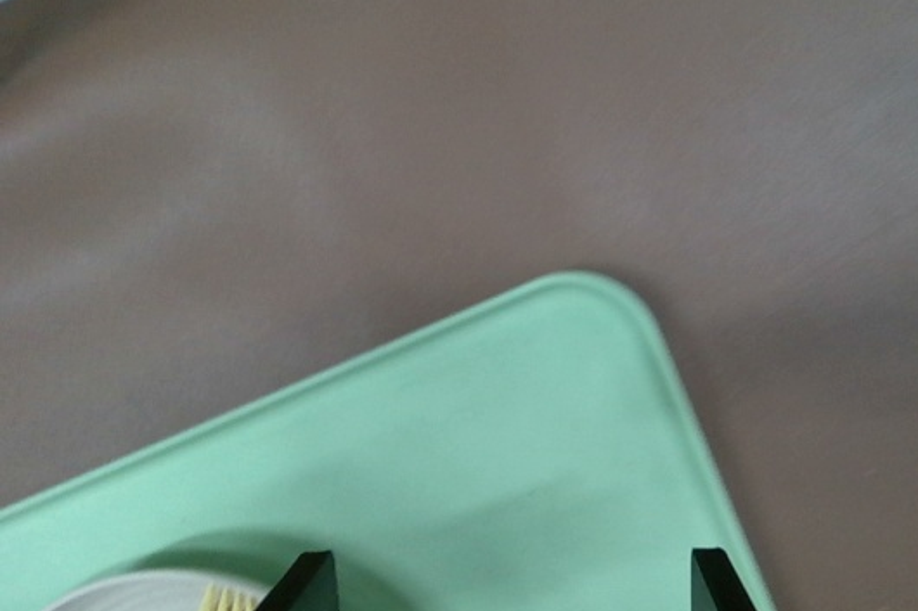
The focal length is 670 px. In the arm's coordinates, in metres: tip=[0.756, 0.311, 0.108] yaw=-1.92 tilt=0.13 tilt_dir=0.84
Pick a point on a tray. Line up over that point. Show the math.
Tray: pixel (503, 473)
Going straight down, the gripper lands at: (560, 454)
Offset right in the picture ≈ -0.023 m
Offset up in the picture ≈ -0.009 m
Picture right, in the arm's axes = (cos(yaw), sin(yaw)) = (cos(-1.92), sin(-1.92)) = (-0.342, -0.940)
Picture up, in the arm's axes = (-sin(yaw), cos(yaw)) = (0.940, -0.342)
Move = offset right × picture right + offset up × picture up = -0.023 × (-0.342, -0.940) + (-0.009) × (0.940, -0.342) = (-0.001, 0.025) m
Goal = tip + move = (0.756, 0.311) + (-0.001, 0.025) = (0.755, 0.336) m
Distance to move = √((-0.001)² + 0.025²) = 0.025 m
Lined up already (within 0.02 m)? 0.025 ≥ 0.02, so no
